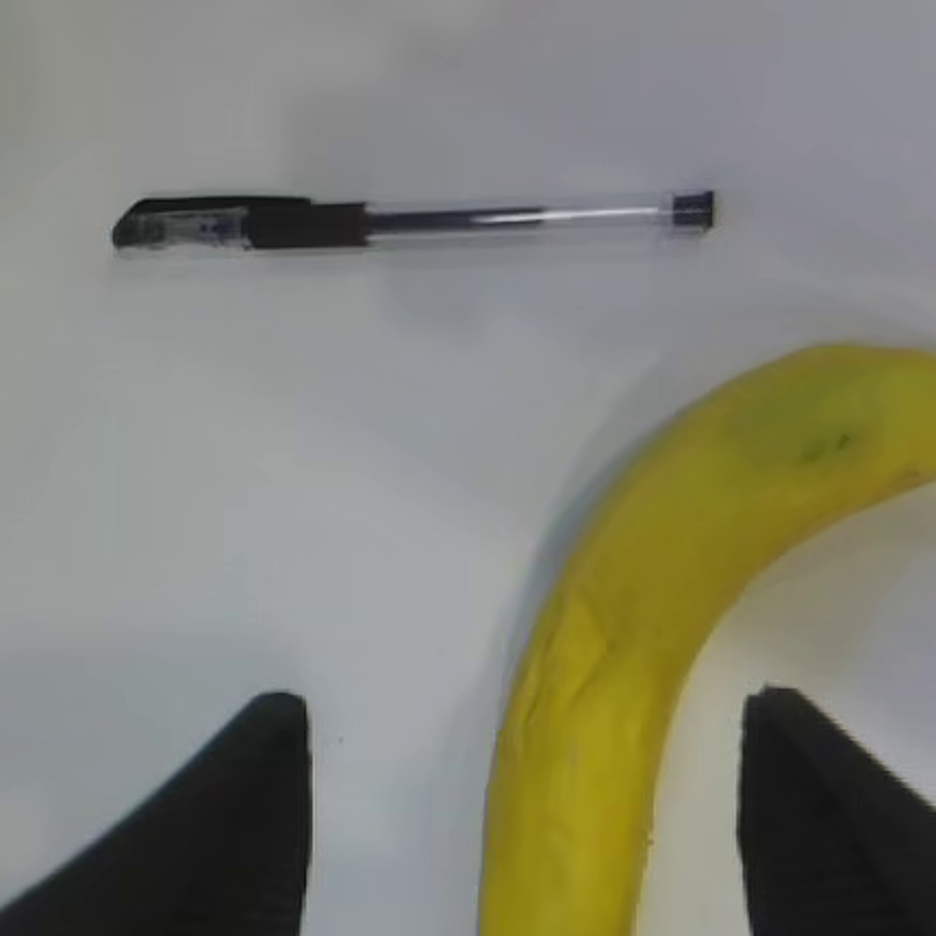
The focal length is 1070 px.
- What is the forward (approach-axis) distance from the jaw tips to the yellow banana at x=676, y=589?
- 86 millimetres
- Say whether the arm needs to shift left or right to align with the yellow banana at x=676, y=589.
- right
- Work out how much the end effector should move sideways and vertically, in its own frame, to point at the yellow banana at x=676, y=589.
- 31 millimetres right and 21 millimetres down
